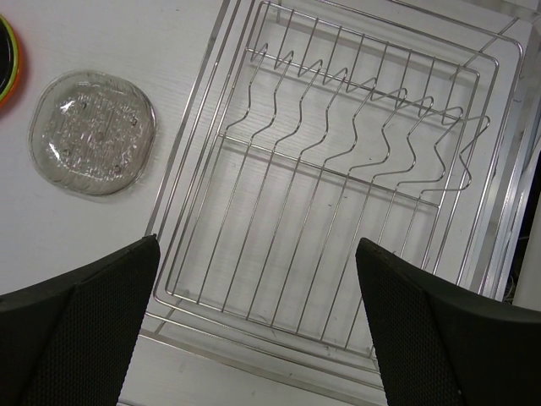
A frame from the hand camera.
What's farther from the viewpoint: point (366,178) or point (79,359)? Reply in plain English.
Measured from the camera, the farther of point (366,178) and point (79,359) is point (366,178).
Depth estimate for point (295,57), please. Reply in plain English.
From where the picture was taken, point (295,57) is about 16.3 inches away.
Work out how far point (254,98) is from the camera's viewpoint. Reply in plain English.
In this image, the depth of point (254,98) is roughly 16.2 inches.
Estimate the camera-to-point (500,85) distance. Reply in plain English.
From the viewpoint of this photo, point (500,85) is 16.3 inches away.
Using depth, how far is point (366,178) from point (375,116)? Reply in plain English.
The distance separating point (366,178) and point (375,116) is roughly 3.1 inches.
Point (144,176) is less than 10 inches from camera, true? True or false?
False
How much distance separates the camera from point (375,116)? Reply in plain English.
The depth of point (375,116) is 16.2 inches.
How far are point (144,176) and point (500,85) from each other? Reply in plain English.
Point (144,176) and point (500,85) are 18.2 inches apart.
